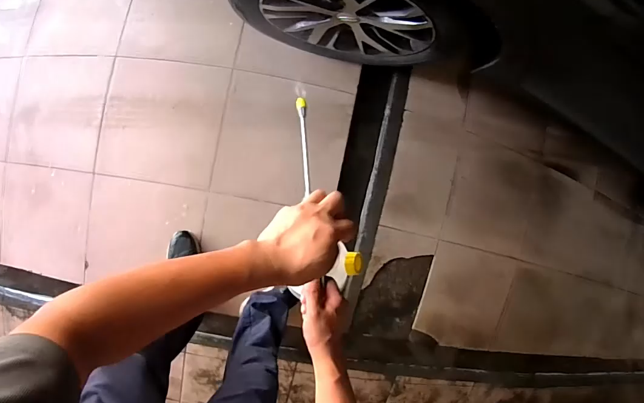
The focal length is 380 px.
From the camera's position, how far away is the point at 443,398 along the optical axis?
1.303 meters

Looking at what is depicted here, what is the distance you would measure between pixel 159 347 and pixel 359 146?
840 mm

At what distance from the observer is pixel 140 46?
3.306ft

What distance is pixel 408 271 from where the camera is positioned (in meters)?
1.230

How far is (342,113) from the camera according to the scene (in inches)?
44.74

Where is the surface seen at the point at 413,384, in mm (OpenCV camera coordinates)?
(367, 678, 1274)

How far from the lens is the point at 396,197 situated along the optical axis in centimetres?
118.4

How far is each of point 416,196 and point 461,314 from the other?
47.9 centimetres

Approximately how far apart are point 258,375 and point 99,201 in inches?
29.68

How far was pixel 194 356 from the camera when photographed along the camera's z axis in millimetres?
1118

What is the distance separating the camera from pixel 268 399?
669 millimetres

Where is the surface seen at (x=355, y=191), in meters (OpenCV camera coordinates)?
(0.106, -0.034, 1.183)

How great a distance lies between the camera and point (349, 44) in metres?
1.112

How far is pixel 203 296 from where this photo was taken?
326 millimetres

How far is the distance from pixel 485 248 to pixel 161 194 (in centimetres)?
111.1

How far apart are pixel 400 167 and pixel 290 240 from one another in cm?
84.9

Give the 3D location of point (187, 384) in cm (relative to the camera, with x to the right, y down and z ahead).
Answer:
(-46.4, 63.6, 113.1)
